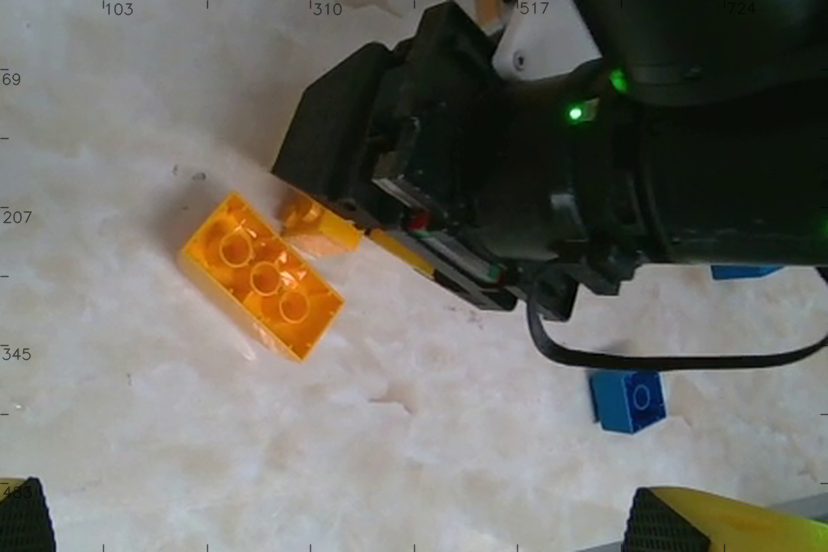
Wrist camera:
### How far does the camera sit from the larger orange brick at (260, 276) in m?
0.269

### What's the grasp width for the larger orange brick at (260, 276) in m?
0.030

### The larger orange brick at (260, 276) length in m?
0.063

